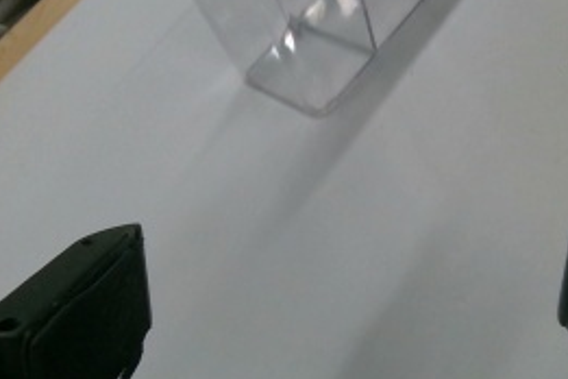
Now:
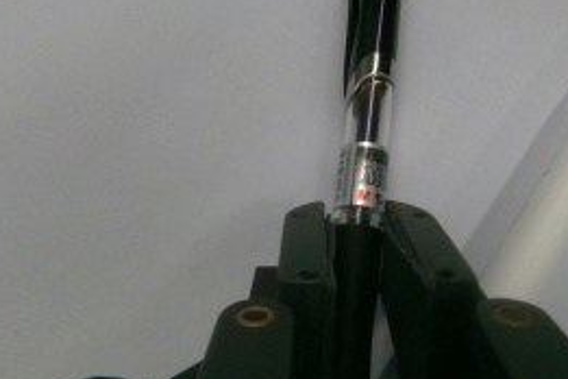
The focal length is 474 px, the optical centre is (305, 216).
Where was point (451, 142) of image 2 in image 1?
out of view
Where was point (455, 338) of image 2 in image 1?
on the gripper
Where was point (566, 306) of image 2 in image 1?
out of view
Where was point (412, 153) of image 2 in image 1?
out of view
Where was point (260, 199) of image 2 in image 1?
out of view
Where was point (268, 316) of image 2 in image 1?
on the gripper
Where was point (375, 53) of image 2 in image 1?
out of view
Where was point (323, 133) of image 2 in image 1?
out of view
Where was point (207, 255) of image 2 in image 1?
out of view
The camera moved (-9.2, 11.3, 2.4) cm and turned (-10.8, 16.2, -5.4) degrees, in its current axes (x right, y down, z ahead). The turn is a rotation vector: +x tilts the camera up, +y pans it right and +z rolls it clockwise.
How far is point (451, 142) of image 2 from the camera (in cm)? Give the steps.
Same point in image 1: out of view, so can't triangulate
Depth by eye ≈ 12.4 cm
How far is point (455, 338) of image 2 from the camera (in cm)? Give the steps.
Same point in image 1: it moves with the camera, so can't triangulate
Depth by eye ≈ 7.3 cm
